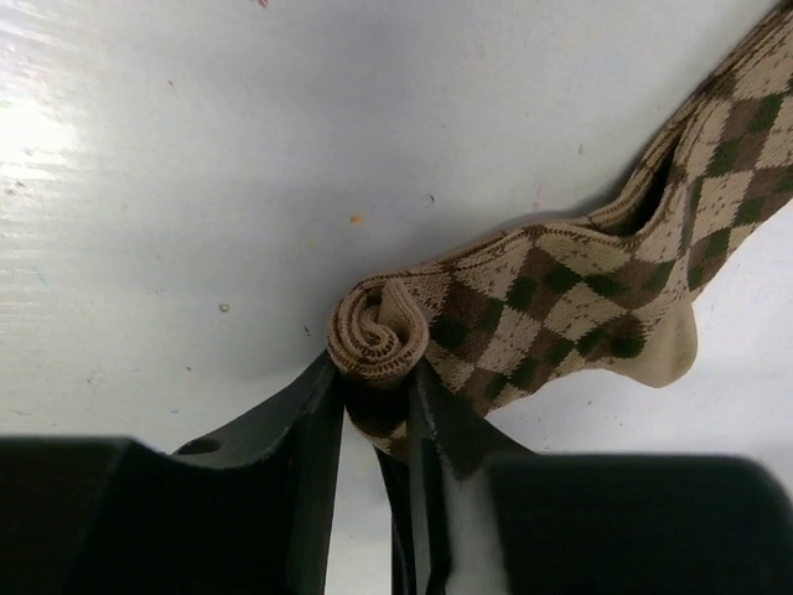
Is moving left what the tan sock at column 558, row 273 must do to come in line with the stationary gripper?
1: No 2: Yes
2: Yes
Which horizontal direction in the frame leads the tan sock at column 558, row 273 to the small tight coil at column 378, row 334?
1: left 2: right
1: left
